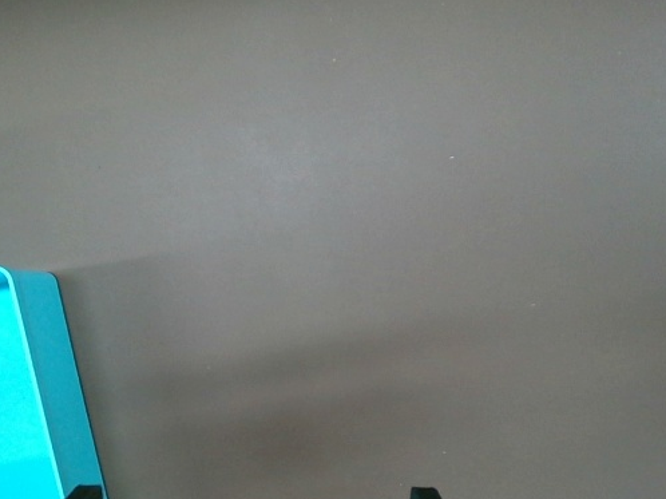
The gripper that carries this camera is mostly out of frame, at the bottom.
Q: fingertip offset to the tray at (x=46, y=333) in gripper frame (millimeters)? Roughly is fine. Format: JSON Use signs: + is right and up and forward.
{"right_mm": -214, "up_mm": 5, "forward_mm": 308}

